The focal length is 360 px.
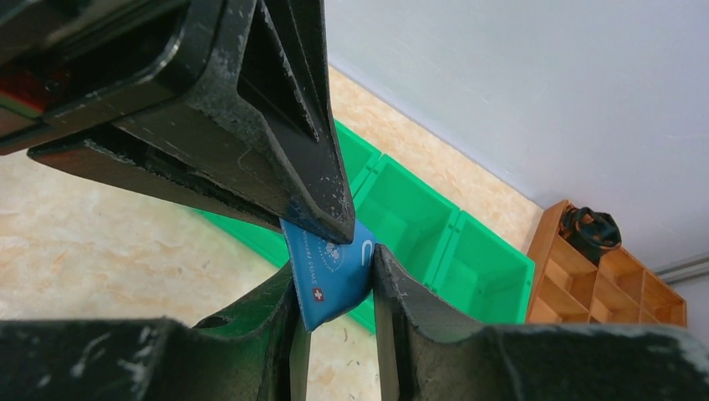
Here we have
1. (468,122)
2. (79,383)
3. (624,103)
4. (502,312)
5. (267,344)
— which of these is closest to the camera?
(79,383)

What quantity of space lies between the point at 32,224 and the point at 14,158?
0.258 feet

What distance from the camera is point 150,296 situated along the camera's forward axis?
13.87 inches

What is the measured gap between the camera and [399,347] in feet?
0.235

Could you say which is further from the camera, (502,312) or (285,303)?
(502,312)

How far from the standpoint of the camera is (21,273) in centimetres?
32.3

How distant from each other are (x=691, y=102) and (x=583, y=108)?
115 mm

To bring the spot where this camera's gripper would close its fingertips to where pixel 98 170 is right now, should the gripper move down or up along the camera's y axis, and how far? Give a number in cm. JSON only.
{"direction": "up", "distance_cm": 2.8}

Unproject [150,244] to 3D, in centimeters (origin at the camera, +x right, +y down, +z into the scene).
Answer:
(-21.3, 4.3, 37.5)

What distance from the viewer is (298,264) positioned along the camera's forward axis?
0.345ft

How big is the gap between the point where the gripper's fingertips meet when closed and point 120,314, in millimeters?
298

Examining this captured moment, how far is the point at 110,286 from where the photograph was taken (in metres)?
0.344

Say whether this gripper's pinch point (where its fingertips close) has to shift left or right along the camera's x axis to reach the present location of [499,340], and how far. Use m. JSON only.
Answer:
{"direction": "right", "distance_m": 0.017}

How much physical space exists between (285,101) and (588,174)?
0.626 m

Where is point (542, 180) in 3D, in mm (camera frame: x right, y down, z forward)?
(323, -40, 620)

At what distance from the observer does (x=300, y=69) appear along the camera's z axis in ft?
0.296

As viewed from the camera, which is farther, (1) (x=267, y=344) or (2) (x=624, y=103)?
(2) (x=624, y=103)

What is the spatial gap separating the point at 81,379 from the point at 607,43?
1.876 ft

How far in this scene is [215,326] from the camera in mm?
70

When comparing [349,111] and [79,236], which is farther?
[349,111]

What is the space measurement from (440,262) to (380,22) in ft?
1.231

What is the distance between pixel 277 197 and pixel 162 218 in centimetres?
35.5

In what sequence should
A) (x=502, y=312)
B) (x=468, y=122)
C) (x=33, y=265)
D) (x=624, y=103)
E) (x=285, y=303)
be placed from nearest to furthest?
(x=285, y=303), (x=33, y=265), (x=502, y=312), (x=624, y=103), (x=468, y=122)

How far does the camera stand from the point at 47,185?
364 mm

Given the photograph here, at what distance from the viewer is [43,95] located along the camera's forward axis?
0.203ft

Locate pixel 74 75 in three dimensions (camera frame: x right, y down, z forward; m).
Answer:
(-0.048, -0.022, 0.061)

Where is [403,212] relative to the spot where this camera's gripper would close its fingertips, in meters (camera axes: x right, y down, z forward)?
(0.071, -0.007, 0.348)
